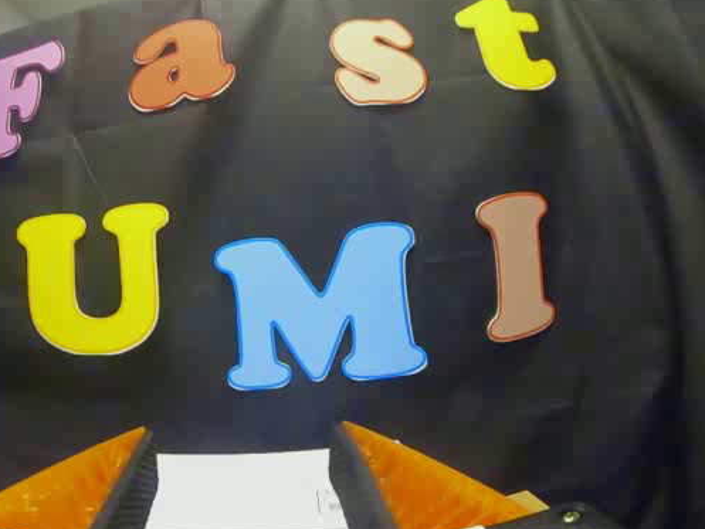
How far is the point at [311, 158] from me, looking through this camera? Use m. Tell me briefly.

The z-distance from the camera to the point at [311, 158] is 0.777 m.

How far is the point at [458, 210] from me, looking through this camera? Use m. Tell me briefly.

The z-distance from the camera to the point at [458, 210] is 0.794 m.

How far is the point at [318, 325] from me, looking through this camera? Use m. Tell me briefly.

The z-distance from the camera to the point at [318, 325] is 0.748 m.

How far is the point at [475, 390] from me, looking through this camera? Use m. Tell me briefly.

The z-distance from the camera to the point at [475, 390] is 0.778 m.

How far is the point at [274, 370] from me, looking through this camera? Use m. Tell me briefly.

The z-distance from the camera to the point at [274, 370] is 0.738 m.

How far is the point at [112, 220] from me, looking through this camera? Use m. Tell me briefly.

The z-distance from the camera to the point at [112, 220] is 0.728 m.

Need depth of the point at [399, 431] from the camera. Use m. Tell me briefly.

The camera sees the point at [399, 431] at a depth of 0.757 m.

